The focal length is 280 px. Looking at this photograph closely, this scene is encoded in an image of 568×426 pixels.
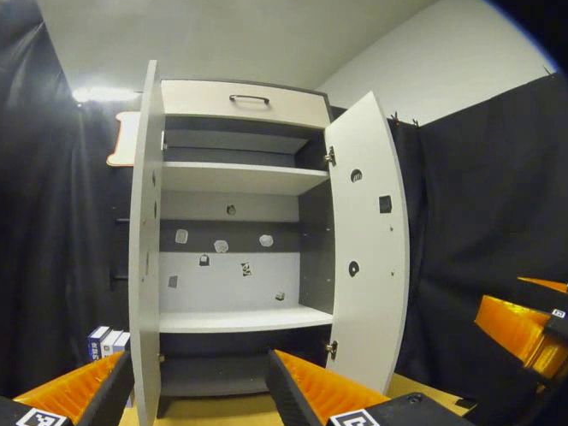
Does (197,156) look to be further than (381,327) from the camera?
Yes

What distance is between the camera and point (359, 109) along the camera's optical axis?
0.577 metres

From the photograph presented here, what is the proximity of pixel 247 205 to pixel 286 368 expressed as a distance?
0.797 meters

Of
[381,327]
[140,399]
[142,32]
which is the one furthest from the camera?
[142,32]

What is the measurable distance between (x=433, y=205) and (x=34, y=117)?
161.5 cm

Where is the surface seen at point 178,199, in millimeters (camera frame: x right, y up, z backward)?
(-333, 52, -824)

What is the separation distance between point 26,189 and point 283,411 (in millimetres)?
826

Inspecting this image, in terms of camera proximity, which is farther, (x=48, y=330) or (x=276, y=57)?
(x=276, y=57)

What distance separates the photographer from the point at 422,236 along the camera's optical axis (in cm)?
118.4

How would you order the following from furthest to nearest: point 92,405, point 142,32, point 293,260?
point 142,32, point 293,260, point 92,405

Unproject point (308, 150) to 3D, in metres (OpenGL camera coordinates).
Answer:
(0.086, 0.223, -0.863)

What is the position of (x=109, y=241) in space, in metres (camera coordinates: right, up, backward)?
(-0.617, -0.111, -0.829)

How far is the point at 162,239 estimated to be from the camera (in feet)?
2.583

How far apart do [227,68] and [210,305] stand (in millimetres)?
2195

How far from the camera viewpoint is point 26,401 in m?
0.044

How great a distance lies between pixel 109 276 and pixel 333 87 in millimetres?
2348

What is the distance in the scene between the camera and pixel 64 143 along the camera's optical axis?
751 millimetres

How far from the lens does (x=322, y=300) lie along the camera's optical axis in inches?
29.46

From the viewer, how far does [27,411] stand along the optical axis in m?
0.035

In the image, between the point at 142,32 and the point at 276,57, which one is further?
the point at 276,57

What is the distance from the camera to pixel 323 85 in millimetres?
2381

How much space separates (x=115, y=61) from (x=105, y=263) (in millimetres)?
1910

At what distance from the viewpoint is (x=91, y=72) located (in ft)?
5.102
